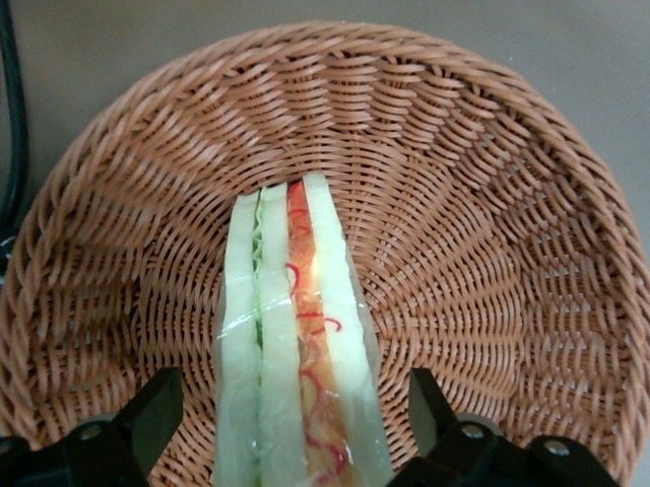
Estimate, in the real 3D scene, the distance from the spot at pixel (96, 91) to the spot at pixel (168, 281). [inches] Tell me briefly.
distance from the spot at pixel (96, 91) to the spot at pixel (168, 281) is roughly 4.5 inches

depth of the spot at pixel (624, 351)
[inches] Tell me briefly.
The camera is separated from the spot at pixel (624, 351) by 7.2 inches.

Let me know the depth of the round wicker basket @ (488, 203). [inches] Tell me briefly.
From the viewpoint of this photo, the round wicker basket @ (488, 203) is 8.7 inches away.

